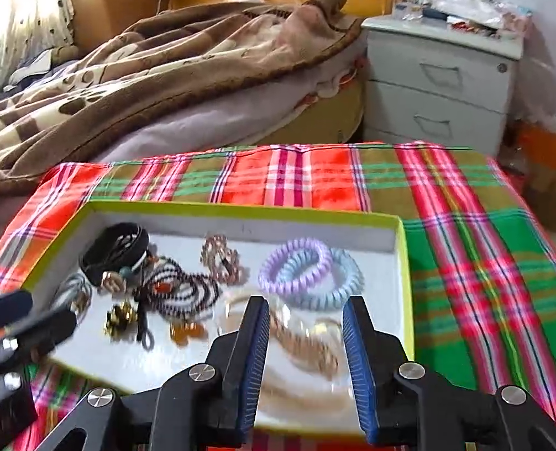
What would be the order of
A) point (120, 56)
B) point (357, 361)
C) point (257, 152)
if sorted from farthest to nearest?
point (120, 56)
point (257, 152)
point (357, 361)

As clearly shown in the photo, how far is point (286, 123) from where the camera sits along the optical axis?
733mm

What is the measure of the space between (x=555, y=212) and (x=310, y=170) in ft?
3.586

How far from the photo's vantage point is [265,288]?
0.759 ft

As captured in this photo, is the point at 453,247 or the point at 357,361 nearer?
the point at 357,361

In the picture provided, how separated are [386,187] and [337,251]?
0.102 metres

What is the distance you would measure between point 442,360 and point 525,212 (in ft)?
0.613

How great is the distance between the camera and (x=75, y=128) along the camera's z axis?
0.502 m

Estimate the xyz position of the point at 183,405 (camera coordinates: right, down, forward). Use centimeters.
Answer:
(-2.2, 4.0, 6.7)

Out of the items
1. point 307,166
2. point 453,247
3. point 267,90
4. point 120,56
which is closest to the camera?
point 453,247

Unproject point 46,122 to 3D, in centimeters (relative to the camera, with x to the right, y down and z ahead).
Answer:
(-58.9, -25.3, 68.4)

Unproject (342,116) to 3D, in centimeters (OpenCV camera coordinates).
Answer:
(16.9, -29.0, 86.4)

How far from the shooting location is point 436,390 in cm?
6.7

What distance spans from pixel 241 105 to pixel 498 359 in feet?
1.928

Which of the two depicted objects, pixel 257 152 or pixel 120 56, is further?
pixel 120 56

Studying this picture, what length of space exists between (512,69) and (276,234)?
2.279 ft

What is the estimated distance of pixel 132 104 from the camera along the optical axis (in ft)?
1.824

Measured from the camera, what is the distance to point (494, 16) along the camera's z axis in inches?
25.72

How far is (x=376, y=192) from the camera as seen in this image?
12.00 inches

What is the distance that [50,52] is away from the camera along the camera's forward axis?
1742 mm

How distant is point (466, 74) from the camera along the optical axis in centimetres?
64.6

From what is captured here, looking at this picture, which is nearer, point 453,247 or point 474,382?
point 474,382

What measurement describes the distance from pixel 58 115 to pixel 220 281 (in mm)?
757
